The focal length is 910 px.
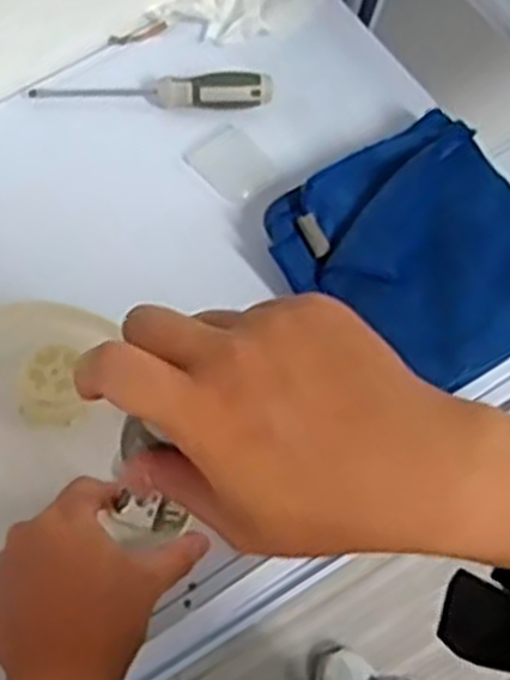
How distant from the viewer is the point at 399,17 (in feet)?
3.410

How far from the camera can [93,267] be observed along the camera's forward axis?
73.7 cm

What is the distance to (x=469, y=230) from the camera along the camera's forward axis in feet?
2.235

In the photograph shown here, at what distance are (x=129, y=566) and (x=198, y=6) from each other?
0.476 metres

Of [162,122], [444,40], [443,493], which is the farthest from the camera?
[444,40]

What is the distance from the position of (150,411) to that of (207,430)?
0.022 metres

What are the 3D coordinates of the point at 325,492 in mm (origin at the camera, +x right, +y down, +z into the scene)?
(23, 53, 324)

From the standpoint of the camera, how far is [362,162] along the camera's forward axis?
673 mm

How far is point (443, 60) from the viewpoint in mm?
1048

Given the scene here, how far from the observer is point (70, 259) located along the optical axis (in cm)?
73.6

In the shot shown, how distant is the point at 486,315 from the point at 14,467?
1.118 feet

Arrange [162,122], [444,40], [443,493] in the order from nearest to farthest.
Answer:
[443,493] → [162,122] → [444,40]

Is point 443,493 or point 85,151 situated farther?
point 85,151

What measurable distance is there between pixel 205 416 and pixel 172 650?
4.097 feet

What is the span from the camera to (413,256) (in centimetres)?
66.5

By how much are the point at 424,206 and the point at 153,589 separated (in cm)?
34.2

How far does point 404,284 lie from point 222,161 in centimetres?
17.4

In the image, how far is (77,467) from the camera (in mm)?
569

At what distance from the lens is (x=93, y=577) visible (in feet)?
1.514

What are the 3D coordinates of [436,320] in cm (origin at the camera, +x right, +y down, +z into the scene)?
(12.3, -1.4, 65.7)

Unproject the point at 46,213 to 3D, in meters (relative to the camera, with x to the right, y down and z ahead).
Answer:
(-0.170, -0.103, 0.727)

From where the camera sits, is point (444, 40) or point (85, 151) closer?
point (85, 151)
